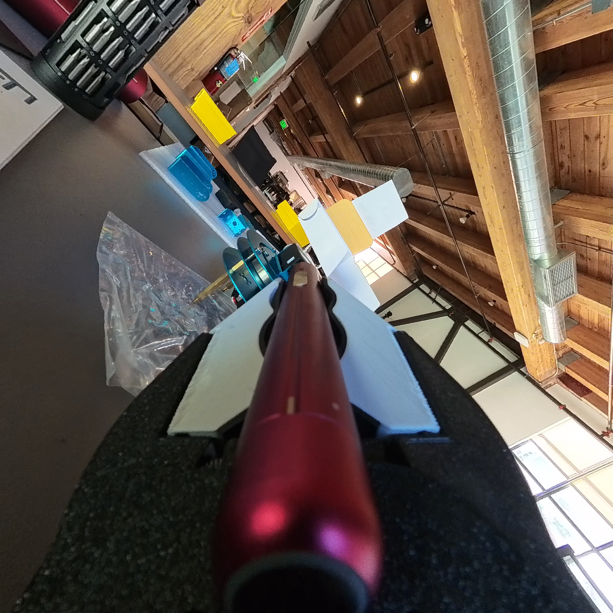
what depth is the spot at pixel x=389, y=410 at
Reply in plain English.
It's 6.7 cm away.
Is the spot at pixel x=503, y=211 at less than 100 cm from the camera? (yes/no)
No.
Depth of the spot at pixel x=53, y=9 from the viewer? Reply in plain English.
Looks like 28.9 cm.
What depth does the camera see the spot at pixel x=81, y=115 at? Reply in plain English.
That's 26.7 cm.
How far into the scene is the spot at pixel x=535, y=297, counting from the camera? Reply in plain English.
Estimated at 377.5 cm.
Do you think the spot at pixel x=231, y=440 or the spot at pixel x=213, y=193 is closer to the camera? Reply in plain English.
The spot at pixel x=231, y=440 is the nearer one.
